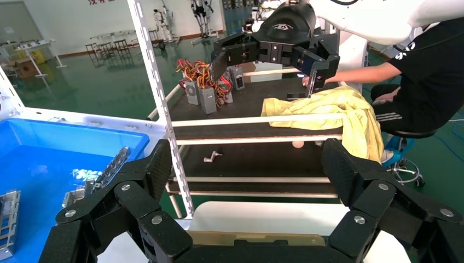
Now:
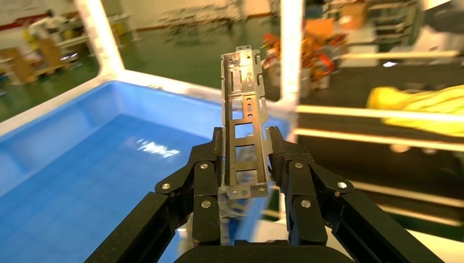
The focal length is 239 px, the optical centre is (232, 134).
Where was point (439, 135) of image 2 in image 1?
[305, 130]
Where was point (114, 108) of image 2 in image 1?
[13, 142]
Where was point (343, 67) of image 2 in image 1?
[249, 83]
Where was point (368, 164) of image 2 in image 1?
[275, 160]
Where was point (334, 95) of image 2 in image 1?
[236, 108]
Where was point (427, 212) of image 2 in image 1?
[316, 192]
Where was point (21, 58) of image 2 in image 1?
out of view
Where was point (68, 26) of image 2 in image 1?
out of view
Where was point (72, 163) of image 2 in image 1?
out of view
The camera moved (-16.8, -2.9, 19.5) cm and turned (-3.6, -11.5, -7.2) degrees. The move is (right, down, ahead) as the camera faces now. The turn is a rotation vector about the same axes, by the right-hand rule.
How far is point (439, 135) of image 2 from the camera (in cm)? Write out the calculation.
Match in image 1: (305, 130)
Lens distortion: small
Without the rotation = (305, 130) rotated by (3.6, 11.5, 7.2) degrees = (363, 127)
Shift in x = 363 - 439 = -76 px
Pixels from centre = 363 - 232 = 131 px
Depth = (focal length · move right - pixels from centre · move ahead) / shift = (239 · (-16.8) - 131 · 19.5) / (-76) = (-4015.2 - 2554.5) / (-76) = -6569.7 / (-76) = 86.4 cm
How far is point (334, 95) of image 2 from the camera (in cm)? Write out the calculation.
Match in image 1: (236, 108)
Lens distortion: small
Without the rotation = (236, 108) rotated by (3.6, 11.5, 7.2) degrees = (289, 96)
Shift in x = 289 - 334 = -45 px
Pixels from centre = 289 - 232 = 57 px
Depth = (focal length · move right - pixels from centre · move ahead) / shift = (239 · (-16.8) - 57 · 19.5) / (-45) = (-4015.2 - 1111.5) / (-45) = -5126.7 / (-45) = 113.9 cm
